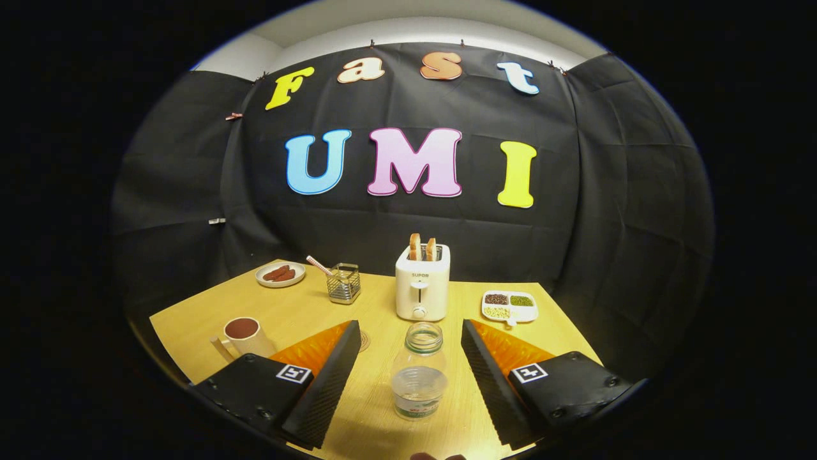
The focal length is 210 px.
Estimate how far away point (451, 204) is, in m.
0.744
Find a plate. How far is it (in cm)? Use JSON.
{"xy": [296, 266], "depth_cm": 72.6}
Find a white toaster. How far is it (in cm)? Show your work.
Pixel: (421, 275)
Opposite edges: (396, 282), (448, 282)
Span in the image = 448 - 396 = 52 px
Physical span ≈ 11.1 cm
Depth = focal length * physical span / span in the image = 210 * 11.1 / 52 = 44.8 cm
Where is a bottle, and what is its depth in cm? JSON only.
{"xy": [418, 368], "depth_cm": 16.8}
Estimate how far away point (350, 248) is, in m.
0.820
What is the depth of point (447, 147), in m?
0.701
